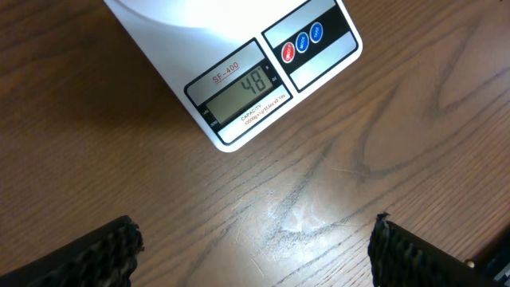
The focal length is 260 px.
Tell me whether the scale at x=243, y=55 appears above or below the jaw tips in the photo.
above
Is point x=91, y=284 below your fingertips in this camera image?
yes
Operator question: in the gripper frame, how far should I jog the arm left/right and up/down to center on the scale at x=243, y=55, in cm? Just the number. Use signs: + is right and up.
[-1.0, 4.6]
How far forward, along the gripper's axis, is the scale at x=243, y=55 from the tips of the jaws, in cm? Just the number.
13.5
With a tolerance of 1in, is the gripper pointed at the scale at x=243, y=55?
no
